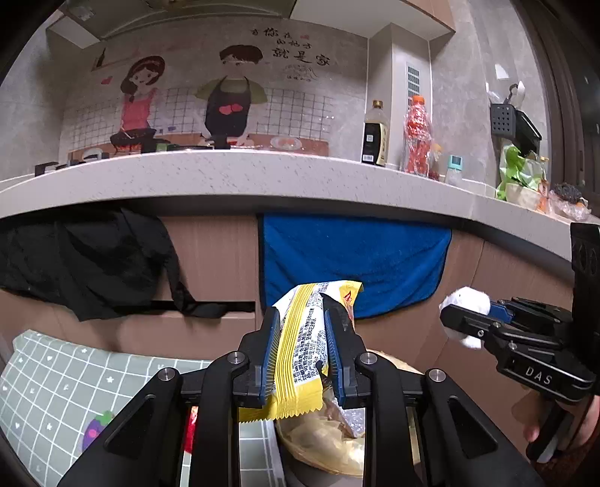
camera-nearest of pixel (115, 337) and pixel (370, 88):
Pixel (115, 337).
yellow snack wrapper position in the image:
(300, 360)
stone counter position in the image:
(263, 180)
the yellowish bag near (323, 446) z-depth:
0.225m.
